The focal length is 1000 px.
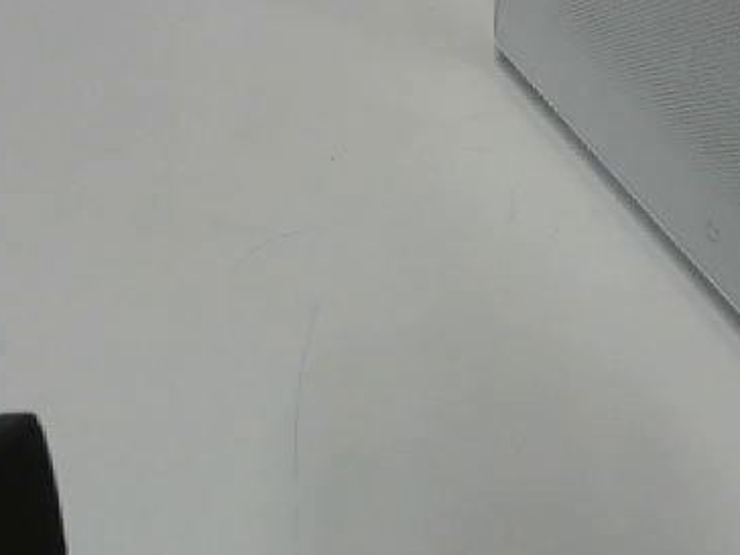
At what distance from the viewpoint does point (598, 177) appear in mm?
487

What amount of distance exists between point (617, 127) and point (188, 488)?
24.4 cm

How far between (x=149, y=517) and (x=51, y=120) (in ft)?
0.750

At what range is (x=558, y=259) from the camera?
457mm

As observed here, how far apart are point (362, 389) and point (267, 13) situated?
25.6 cm

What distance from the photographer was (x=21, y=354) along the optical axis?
1.425 feet

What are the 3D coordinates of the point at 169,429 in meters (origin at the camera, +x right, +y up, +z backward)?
(-0.079, -0.060, -0.409)

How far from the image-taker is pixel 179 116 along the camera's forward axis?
52.1 cm

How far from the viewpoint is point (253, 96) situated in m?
0.530

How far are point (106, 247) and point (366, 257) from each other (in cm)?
11.8

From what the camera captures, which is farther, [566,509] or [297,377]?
[297,377]

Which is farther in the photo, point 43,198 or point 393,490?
point 43,198

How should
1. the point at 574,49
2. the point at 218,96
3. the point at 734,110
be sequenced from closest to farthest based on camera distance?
1. the point at 734,110
2. the point at 574,49
3. the point at 218,96

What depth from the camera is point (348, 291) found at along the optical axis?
0.449 m

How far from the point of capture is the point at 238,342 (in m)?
0.434

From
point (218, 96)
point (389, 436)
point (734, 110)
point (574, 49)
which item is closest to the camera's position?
point (734, 110)

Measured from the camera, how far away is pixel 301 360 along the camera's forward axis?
1.403 ft

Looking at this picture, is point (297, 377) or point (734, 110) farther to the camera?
point (297, 377)

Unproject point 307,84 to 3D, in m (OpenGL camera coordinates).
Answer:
(-0.033, 0.103, -0.535)

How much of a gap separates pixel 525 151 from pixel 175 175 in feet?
0.566

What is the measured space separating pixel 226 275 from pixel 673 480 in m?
0.211

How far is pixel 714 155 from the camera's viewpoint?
1.291 feet

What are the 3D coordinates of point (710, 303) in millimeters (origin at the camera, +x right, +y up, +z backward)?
(152, -12, -438)
